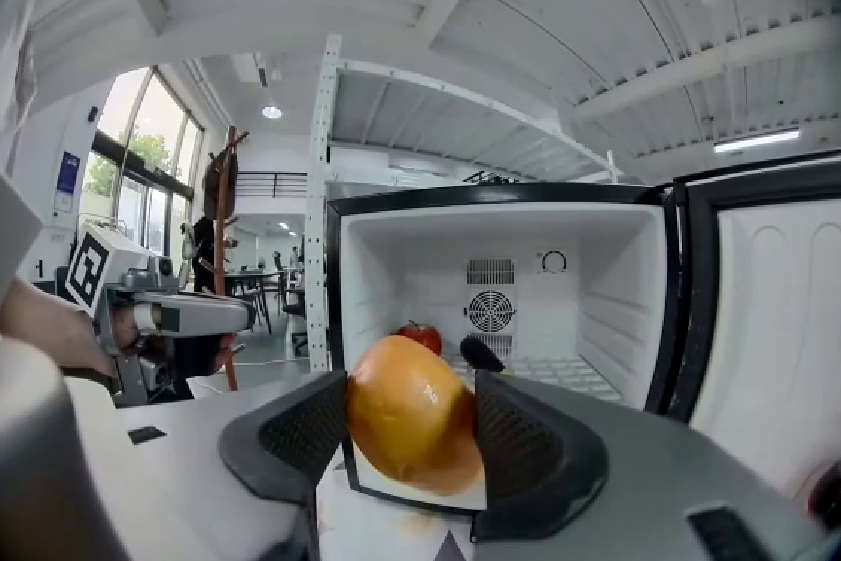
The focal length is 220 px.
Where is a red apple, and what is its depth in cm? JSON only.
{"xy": [420, 335], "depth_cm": 34.1}
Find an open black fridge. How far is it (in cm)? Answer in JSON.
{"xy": [378, 252], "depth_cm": 35.0}
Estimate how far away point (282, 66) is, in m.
3.043
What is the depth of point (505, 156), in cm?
138.5
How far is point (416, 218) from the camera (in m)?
0.252
